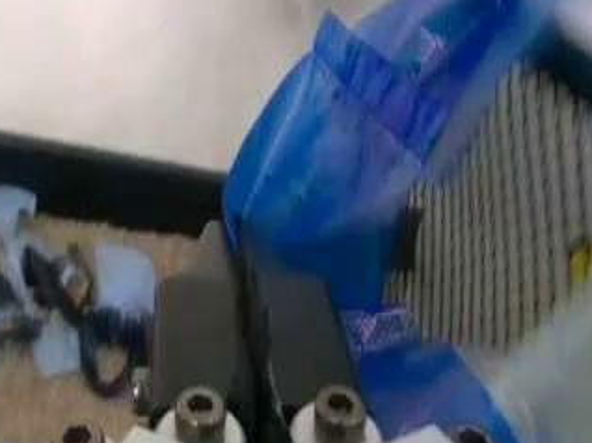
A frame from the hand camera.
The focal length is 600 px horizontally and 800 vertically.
**Question:** The surface at (26, 56) from the surface at (187, 296), distance (centimetres)?
**Answer:** 35.3

**Question:** Tell me which of the surface at (26, 56) and the surface at (187, 296) sits nearer to the lens.
**Answer:** surface at (187, 296)

**Question:** Checking: how far is the surface at (302, 324) from the surface at (322, 90) (centimetres)?
**Answer:** 3.9

**Question:** What depth does the camera see the surface at (386, 60) at (centimetres)?
**Answer:** 11.9

